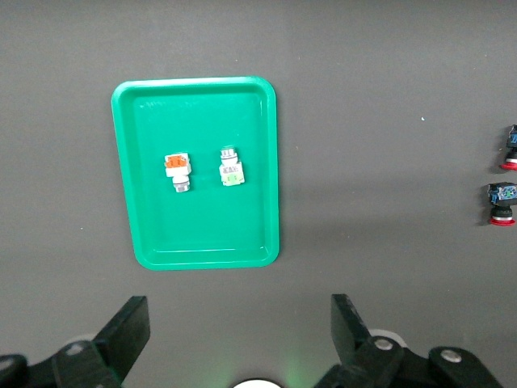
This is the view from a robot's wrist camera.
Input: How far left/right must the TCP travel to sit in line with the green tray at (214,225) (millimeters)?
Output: Left 77 mm.
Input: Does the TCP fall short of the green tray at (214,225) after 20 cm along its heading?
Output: Yes.
